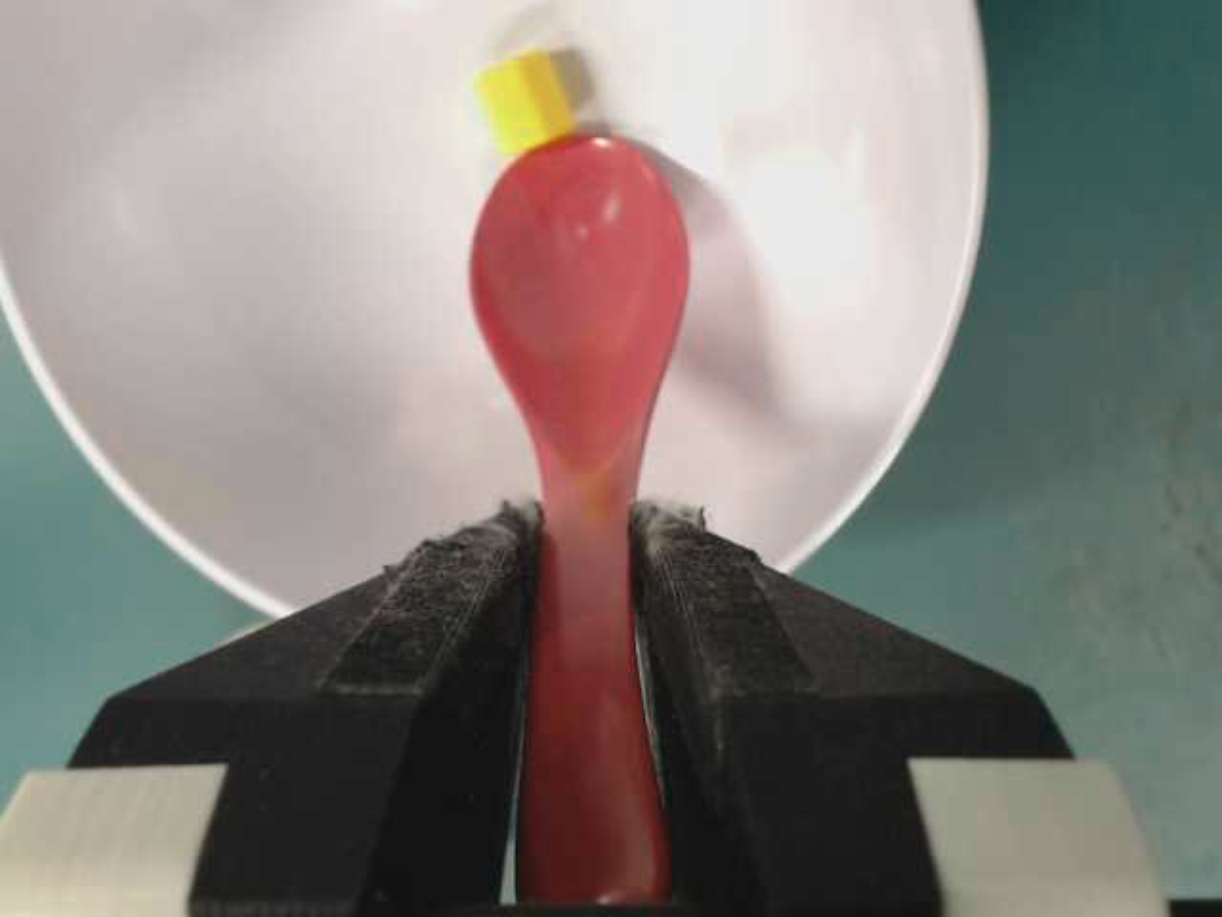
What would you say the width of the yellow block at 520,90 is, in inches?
About 0.5 inches, judging by the image.
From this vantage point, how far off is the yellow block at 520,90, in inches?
Roughly 8.0 inches from the viewpoint.
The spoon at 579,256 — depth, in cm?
The camera is 18.7 centimetres from the spoon at 579,256.
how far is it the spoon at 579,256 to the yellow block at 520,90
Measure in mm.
Best guess: 36 millimetres.
